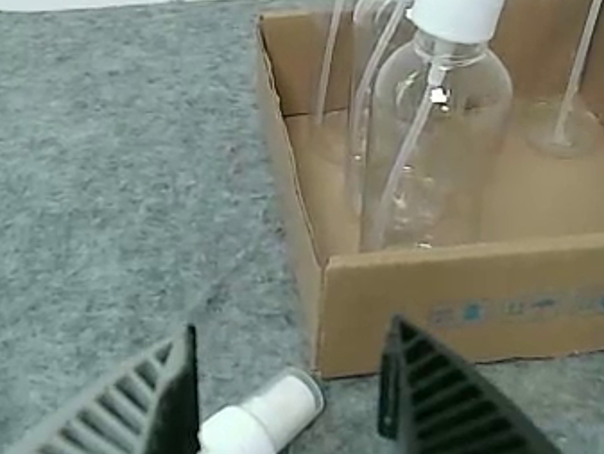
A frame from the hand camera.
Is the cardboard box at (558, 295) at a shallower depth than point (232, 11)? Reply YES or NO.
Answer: YES
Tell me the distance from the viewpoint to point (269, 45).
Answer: approximately 35.3 cm
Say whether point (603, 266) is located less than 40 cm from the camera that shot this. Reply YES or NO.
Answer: YES
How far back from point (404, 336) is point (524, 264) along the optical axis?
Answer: approximately 11.9 cm
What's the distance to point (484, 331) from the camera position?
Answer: approximately 26.1 cm
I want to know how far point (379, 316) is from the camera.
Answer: approximately 24.9 cm
